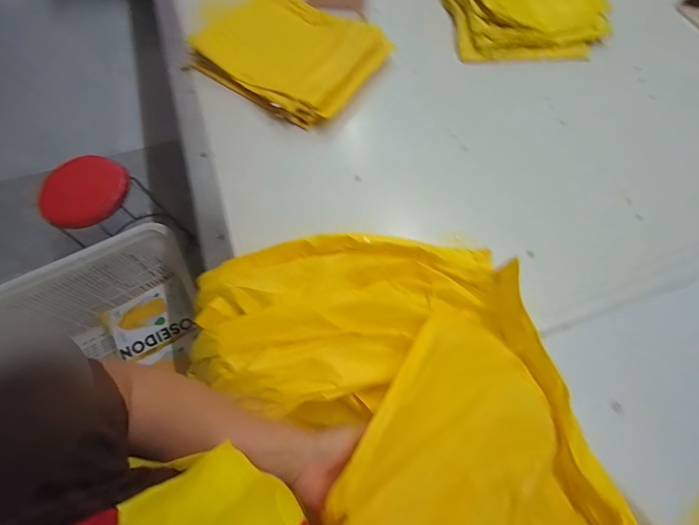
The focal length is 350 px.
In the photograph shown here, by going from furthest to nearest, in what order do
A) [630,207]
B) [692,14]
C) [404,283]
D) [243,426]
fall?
[692,14] > [630,207] > [404,283] > [243,426]

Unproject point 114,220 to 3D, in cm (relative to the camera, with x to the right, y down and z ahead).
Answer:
(-95.1, -17.0, 139.4)

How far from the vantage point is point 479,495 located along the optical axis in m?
0.38

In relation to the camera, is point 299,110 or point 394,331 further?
point 299,110

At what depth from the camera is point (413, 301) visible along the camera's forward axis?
1.714 feet

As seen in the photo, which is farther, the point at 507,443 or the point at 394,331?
the point at 394,331

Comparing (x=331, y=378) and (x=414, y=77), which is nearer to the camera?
(x=331, y=378)

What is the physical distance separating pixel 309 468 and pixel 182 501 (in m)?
0.21

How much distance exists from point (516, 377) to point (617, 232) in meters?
0.33

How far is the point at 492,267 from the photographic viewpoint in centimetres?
54.9

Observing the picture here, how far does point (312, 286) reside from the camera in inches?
20.47

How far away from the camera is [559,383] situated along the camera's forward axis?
17.98 inches

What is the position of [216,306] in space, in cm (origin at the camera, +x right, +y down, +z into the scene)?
(-19.3, 6.2, 50.6)

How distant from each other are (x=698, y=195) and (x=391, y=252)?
0.57 metres

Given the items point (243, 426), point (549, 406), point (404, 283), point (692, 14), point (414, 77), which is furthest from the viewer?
point (692, 14)

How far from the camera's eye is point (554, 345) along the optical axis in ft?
2.79

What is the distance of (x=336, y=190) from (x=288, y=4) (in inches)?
19.76

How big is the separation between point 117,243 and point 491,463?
111.2 centimetres

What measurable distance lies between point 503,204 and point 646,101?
402 millimetres

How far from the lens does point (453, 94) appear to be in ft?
2.32

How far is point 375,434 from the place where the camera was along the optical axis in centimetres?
38.7

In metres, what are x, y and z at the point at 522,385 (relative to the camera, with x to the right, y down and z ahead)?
(0.217, 0.155, 0.453)

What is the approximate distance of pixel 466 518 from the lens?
366 mm
